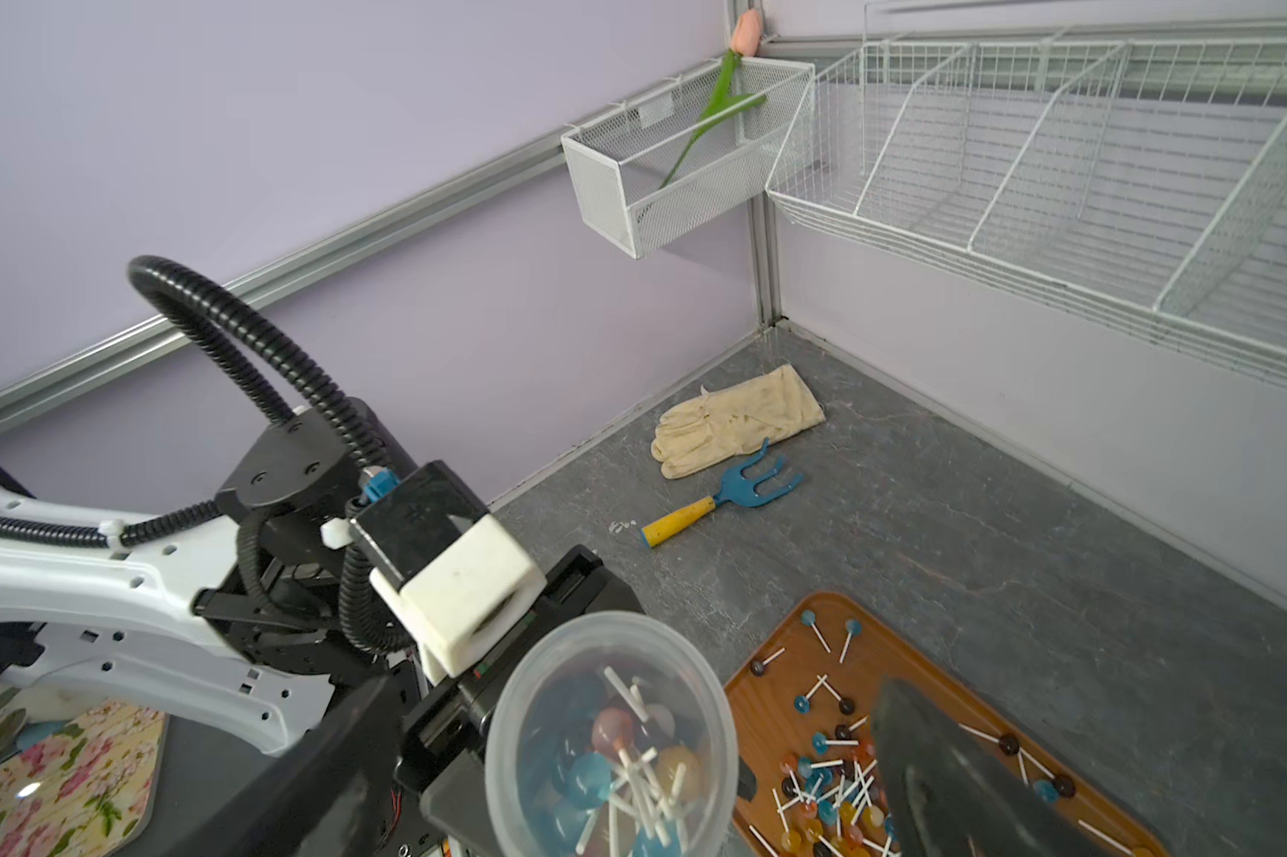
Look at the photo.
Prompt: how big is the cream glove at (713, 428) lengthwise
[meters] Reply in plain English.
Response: I'd guess 0.246 meters.

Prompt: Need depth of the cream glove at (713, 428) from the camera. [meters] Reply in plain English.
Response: I'd estimate 0.736 meters.

